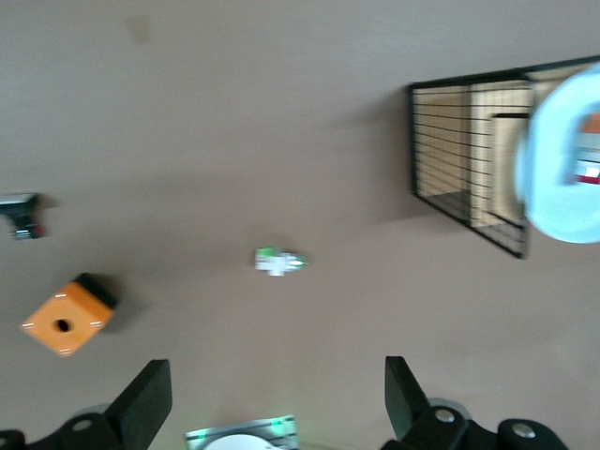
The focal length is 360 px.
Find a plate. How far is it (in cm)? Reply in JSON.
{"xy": [558, 187], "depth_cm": 39.3}
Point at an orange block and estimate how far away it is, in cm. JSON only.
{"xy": [67, 317], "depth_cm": 47.8}
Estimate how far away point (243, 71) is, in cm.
46.2
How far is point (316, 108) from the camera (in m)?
0.487
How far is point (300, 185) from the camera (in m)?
0.520
